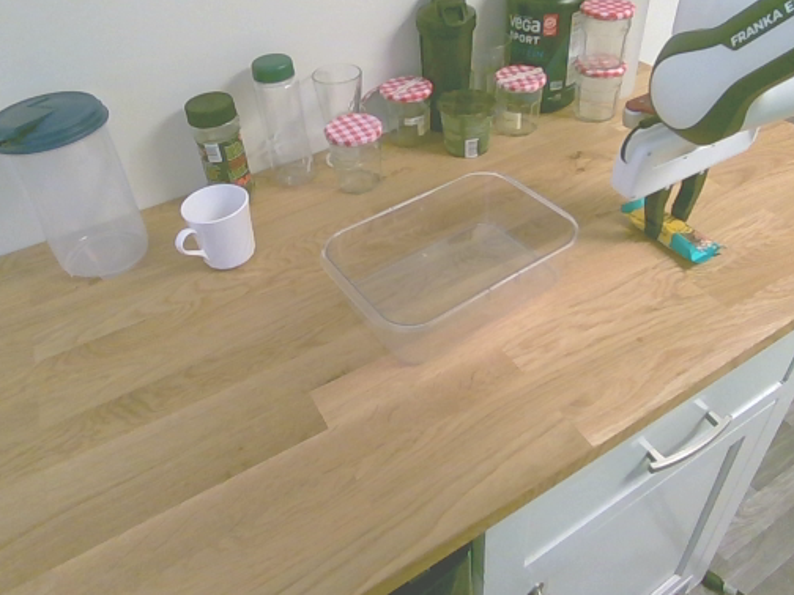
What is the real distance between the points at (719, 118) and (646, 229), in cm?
30.8
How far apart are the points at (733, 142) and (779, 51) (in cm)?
30.5
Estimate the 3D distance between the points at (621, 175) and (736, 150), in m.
0.17
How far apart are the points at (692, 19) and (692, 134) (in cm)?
14.0
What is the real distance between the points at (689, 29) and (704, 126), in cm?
14.2
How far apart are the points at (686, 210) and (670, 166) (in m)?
0.11
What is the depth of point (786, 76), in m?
0.45
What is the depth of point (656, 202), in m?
0.74
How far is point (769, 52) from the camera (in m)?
0.45
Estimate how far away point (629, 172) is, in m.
0.67
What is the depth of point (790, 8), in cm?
42.5
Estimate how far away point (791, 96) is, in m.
0.51
